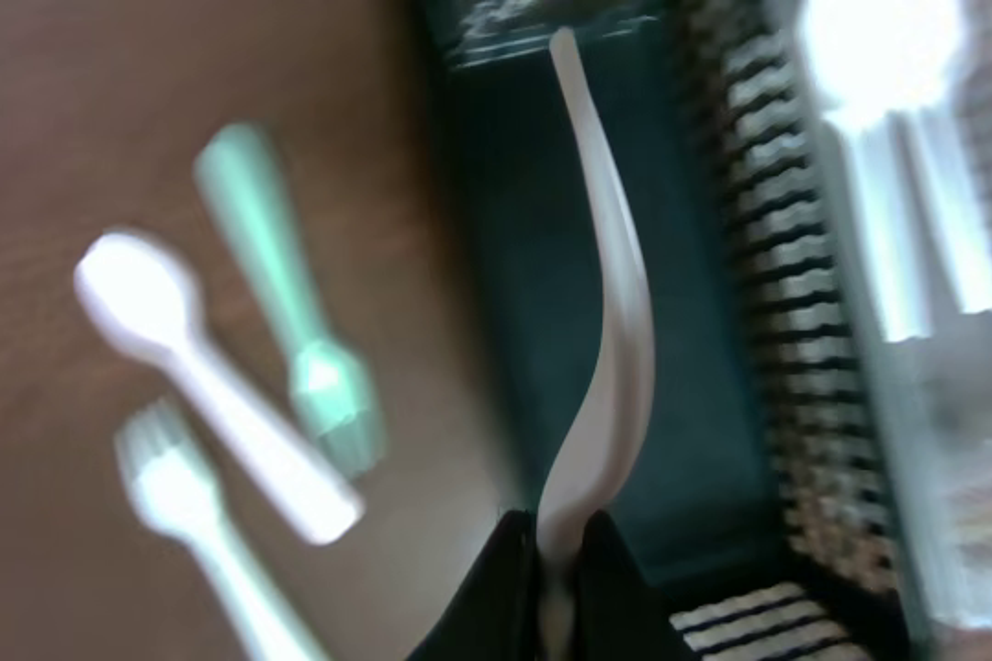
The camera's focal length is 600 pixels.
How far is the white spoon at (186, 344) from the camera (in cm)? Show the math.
Actual size: about 16.7 cm
Edges: (90, 247), (359, 518)
Size in pixels = sqrt((359 - 90)^2 + (518 - 247)^2) = 382 px
Distance from the camera = focal length * actual size / size in pixels = 600 * 16.7 / 382 = 26.2 cm
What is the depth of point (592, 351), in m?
0.275
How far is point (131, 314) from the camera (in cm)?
25.9
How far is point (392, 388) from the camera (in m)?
0.268
